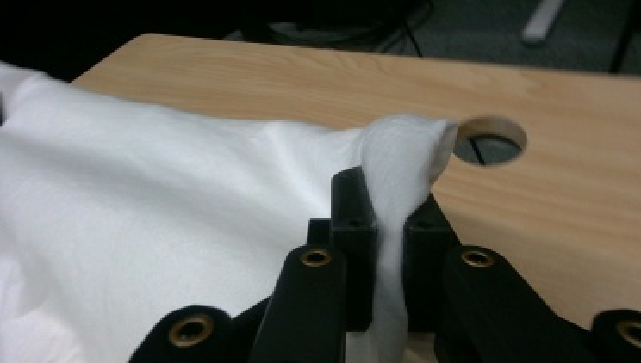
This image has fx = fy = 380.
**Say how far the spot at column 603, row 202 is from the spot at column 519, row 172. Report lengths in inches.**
1.8 inches.

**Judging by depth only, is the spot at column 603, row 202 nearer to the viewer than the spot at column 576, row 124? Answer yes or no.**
Yes.

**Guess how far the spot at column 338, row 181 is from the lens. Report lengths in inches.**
4.0 inches.

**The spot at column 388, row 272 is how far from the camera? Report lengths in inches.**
3.2 inches.

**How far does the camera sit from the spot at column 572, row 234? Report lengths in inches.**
7.6 inches.

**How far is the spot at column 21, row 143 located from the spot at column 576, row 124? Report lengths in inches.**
14.2 inches.

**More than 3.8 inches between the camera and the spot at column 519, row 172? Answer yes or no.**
Yes.

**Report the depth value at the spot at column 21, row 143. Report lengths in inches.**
9.7 inches.

